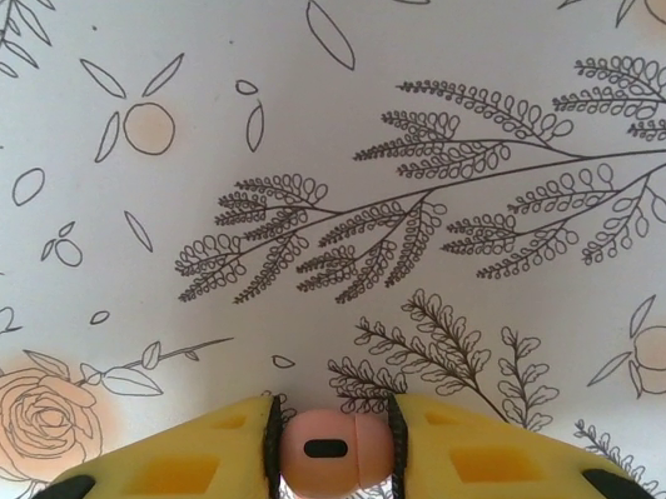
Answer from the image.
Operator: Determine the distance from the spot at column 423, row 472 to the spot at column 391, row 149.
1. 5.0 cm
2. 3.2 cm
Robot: 1. 5.0 cm
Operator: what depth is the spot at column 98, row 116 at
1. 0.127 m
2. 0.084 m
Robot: 2. 0.084 m
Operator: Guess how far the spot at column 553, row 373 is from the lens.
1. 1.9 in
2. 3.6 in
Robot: 2. 3.6 in
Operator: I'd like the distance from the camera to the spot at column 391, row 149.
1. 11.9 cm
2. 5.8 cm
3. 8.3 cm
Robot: 3. 8.3 cm
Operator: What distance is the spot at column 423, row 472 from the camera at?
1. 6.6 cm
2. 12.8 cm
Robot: 1. 6.6 cm
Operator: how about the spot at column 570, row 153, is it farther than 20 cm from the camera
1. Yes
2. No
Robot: 2. No
